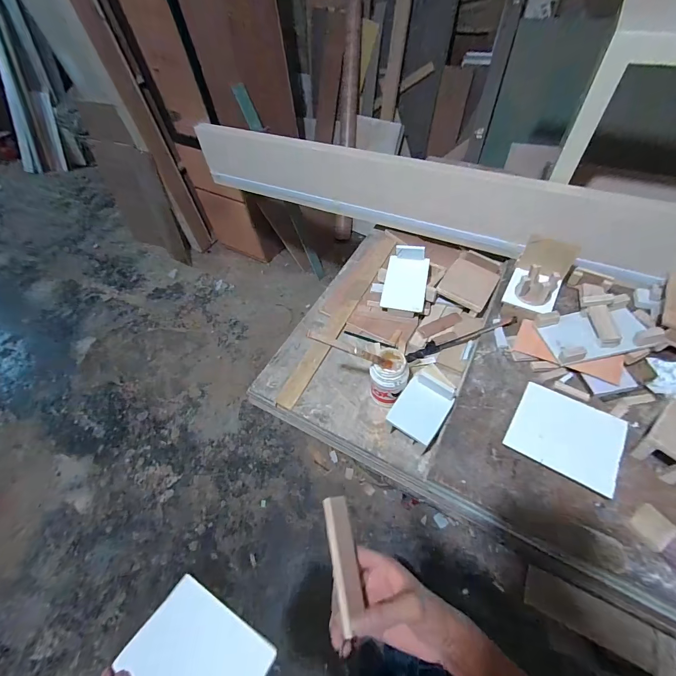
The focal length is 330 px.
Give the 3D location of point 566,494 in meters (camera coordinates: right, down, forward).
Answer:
(0.382, 0.261, 0.548)

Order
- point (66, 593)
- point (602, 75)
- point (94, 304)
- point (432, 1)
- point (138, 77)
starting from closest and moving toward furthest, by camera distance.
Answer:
1. point (602, 75)
2. point (66, 593)
3. point (138, 77)
4. point (432, 1)
5. point (94, 304)

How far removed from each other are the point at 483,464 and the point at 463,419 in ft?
0.290

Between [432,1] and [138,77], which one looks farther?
[432,1]

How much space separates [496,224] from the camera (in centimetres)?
107.1

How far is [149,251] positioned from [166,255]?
123 mm

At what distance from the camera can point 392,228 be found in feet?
3.495

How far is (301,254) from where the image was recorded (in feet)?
7.072

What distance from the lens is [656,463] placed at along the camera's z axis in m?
0.559

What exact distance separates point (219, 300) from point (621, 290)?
6.433ft

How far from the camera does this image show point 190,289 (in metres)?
2.131

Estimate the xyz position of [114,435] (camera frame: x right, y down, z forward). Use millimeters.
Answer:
(-1080, 471, 1580)

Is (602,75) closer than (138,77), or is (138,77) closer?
(602,75)

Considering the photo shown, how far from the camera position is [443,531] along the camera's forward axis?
1248 millimetres

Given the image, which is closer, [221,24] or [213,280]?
[221,24]

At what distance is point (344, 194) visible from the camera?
1243 millimetres

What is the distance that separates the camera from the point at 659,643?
0.958 metres

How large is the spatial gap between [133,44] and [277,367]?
5.830 feet

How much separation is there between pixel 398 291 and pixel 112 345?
1825 millimetres

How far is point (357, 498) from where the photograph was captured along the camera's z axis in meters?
1.350

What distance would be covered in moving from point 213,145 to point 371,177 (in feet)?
1.861

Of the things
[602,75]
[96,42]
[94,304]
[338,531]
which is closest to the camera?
[338,531]

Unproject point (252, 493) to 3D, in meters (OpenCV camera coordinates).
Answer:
(-0.370, 0.675, 1.423)
